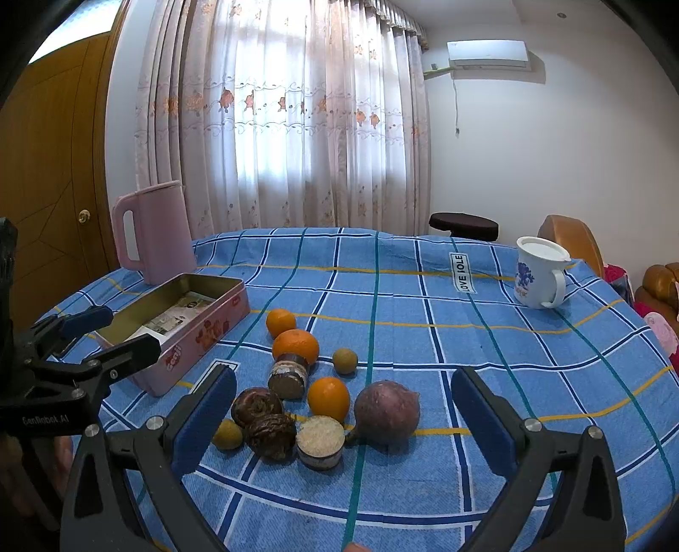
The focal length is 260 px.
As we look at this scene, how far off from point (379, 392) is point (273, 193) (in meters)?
1.345

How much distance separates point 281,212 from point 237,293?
1.133 meters

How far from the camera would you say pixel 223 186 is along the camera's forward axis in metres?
1.062

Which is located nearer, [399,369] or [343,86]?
[399,369]

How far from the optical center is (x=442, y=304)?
0.363 meters

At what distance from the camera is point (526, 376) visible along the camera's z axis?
0.697ft

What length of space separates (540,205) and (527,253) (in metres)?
2.188

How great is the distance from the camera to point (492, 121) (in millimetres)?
1727

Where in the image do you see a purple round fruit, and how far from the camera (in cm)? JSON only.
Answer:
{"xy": [386, 412], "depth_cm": 15.7}

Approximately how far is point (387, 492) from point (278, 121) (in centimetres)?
150.7

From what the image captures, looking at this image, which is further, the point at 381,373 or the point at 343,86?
the point at 343,86

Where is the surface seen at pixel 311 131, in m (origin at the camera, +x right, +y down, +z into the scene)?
(-0.178, -0.944, 1.319)

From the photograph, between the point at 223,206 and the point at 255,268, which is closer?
the point at 255,268

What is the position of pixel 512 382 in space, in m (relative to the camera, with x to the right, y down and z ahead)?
(0.170, 0.090, 0.209)

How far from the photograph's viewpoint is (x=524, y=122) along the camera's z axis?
1.521 m

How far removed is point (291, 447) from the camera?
0.526ft

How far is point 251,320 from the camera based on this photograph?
34.0 centimetres

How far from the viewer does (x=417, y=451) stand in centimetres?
16.3
